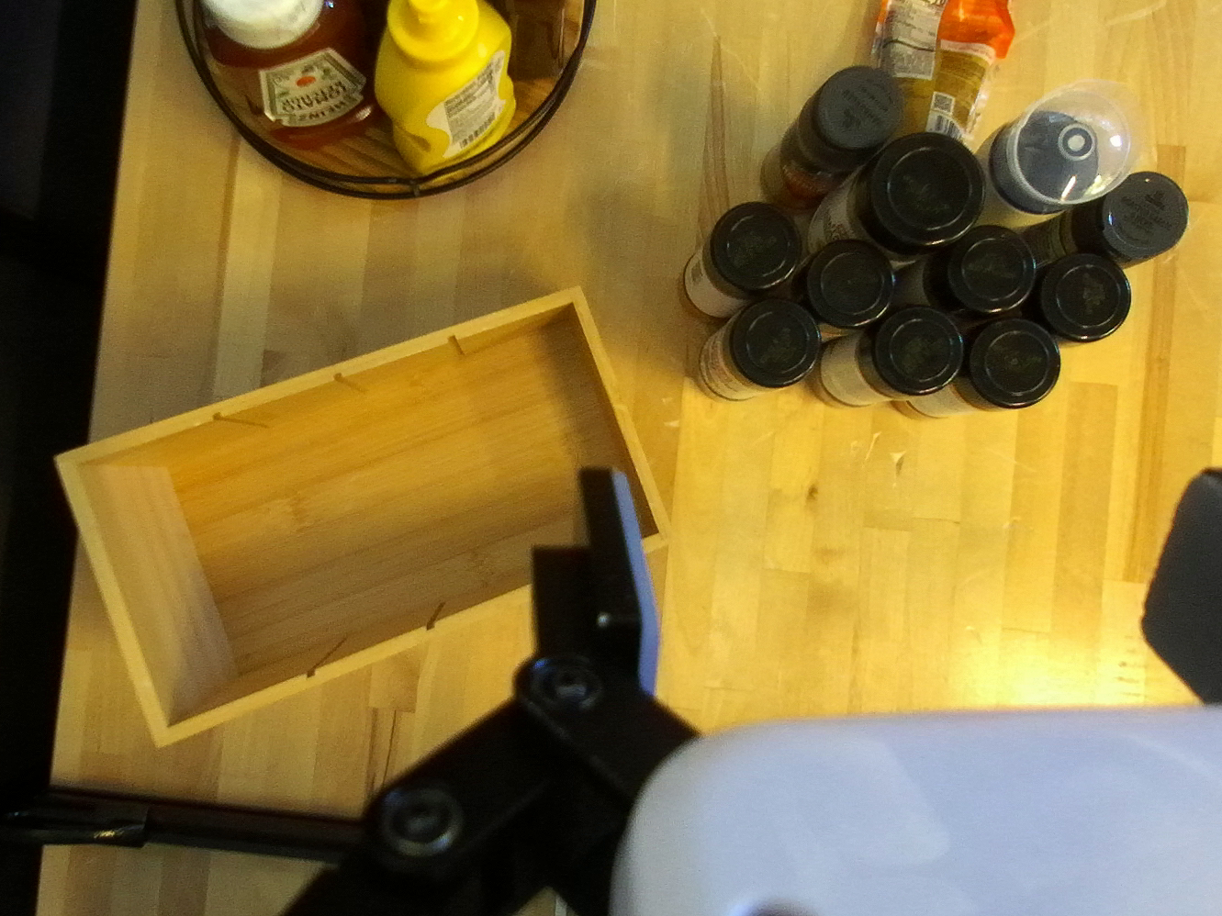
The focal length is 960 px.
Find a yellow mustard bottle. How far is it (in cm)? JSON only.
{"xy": [444, 72], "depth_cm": 43.6}
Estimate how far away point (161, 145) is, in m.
0.592
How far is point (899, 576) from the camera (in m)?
0.568
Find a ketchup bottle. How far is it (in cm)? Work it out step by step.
Position in the image: (286, 37)
Edge pixels: (208, 47), (361, 16)
Span in pixels = sqrt((361 - 208)^2 + (47 - 16)^2) = 156 px
Real span: about 7.2 cm
Distance = focal length * real span / span in pixels = 960 * 7.2 / 156 = 44.3 cm
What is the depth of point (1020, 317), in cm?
47.8
